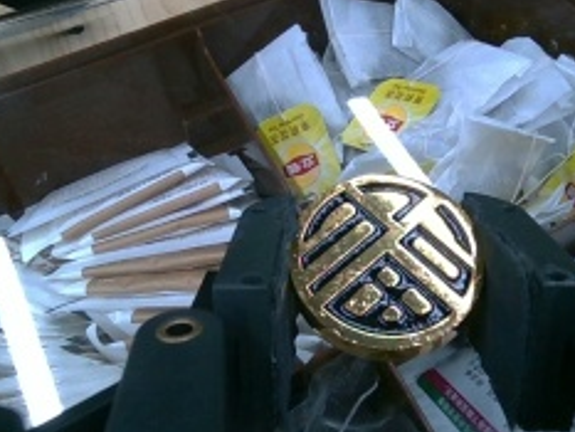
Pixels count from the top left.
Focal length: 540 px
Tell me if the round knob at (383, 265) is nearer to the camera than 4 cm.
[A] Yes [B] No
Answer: B
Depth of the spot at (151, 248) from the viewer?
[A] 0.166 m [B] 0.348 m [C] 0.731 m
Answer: A
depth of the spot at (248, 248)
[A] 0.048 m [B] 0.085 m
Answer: B
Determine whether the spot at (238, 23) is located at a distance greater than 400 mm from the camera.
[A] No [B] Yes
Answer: A
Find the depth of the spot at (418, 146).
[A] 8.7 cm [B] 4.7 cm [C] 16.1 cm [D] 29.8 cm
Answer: C
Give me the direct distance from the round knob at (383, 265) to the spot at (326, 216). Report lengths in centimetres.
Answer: 1.4 cm
